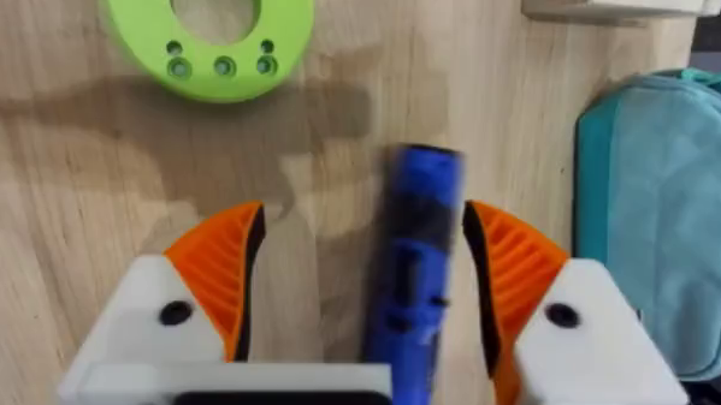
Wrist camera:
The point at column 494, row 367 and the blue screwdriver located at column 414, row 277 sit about 10.4 centimeters from each other.
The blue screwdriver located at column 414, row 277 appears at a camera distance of 24.8 centimeters.
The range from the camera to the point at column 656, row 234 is 30.1 centimeters.
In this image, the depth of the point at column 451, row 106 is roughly 27.4 centimeters.
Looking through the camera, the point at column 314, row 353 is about 28.4 centimeters away.
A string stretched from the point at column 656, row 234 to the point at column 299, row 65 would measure 26.3 centimeters.
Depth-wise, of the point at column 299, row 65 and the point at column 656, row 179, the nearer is the point at column 299, row 65.
